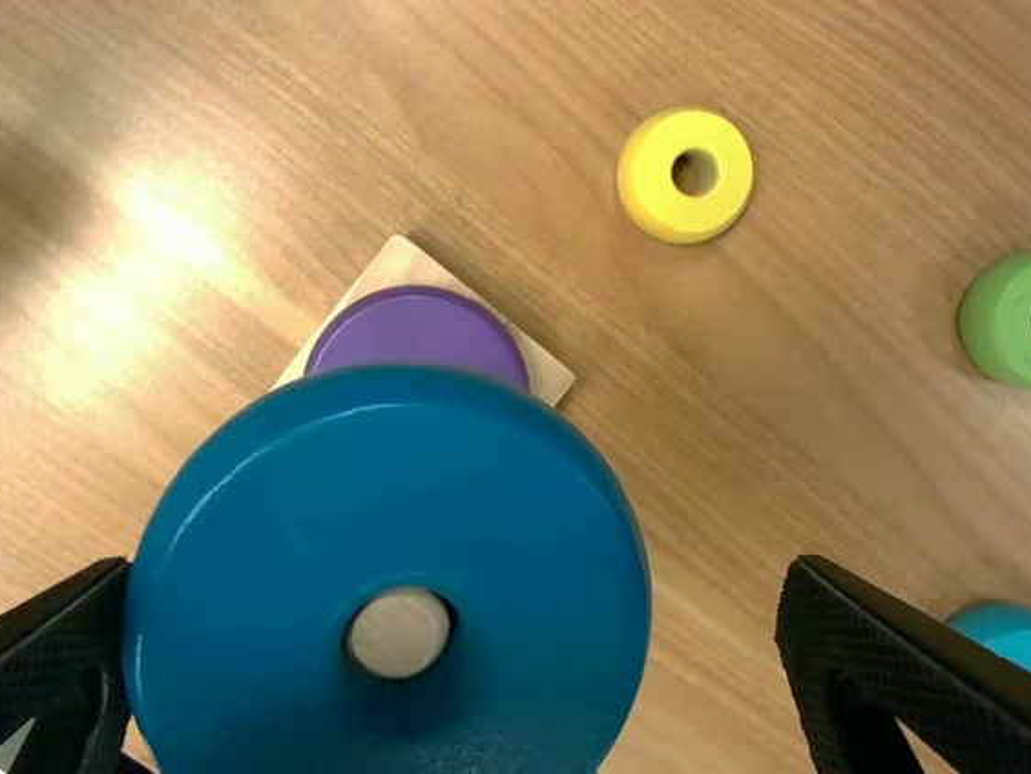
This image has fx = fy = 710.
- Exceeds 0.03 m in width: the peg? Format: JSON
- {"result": false}
